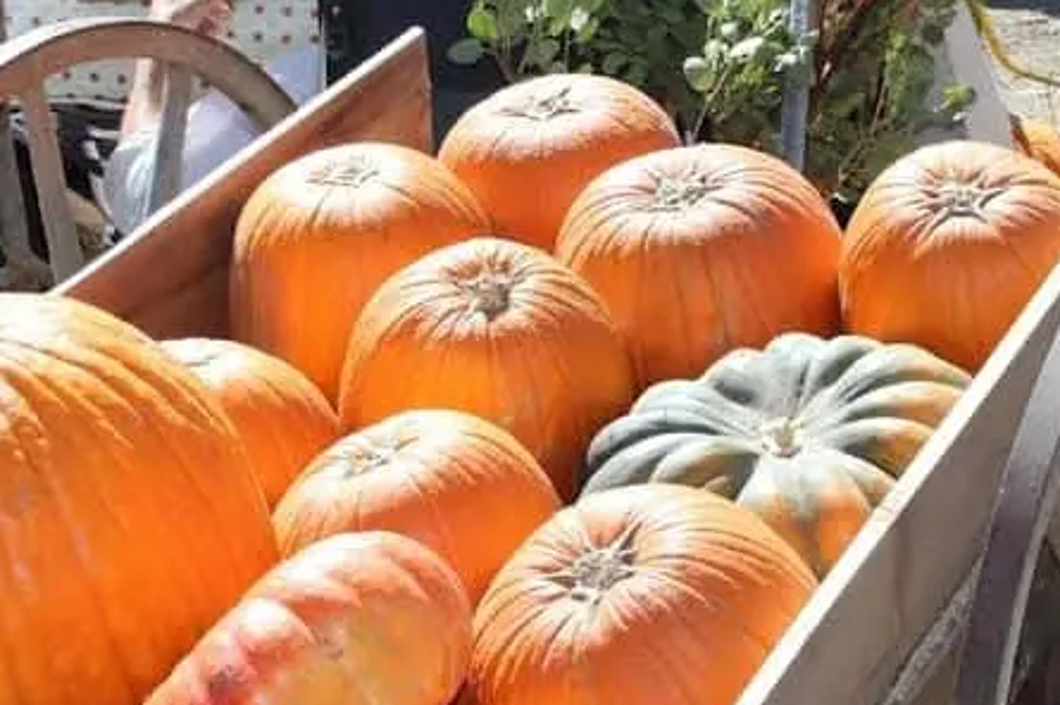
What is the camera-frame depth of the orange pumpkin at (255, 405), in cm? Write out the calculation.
Edges: (166, 339), (276, 504)
Real size parallel to the image plane ≈ 25.1 cm
Size in the image = √((276 - 166)² + (504 - 339)²) = 198 px
Focal length ≈ 2380 px
Depth = focal length · real size / size in the image = 2380 · 25.1 / 198 = 301.7 cm
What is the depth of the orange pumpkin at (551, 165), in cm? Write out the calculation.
Edges: (494, 230), (653, 99)
Real size parallel to the image plane ≈ 31.8 cm
Size in the image = √((653 - 494)² + (230 - 99)²) = 206 px
Depth = focal length · real size / size in the image = 2380 · 31.8 / 206 = 367.4 cm
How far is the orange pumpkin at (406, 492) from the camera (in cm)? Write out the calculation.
Edges: (307, 465), (541, 524)
Real size parallel to the image plane ≈ 27.8 cm
Size in the image = √((541 - 307)² + (524 - 465)²) = 241 px
Depth = focal length · real size / size in the image = 2380 · 27.8 / 241 = 274.5 cm
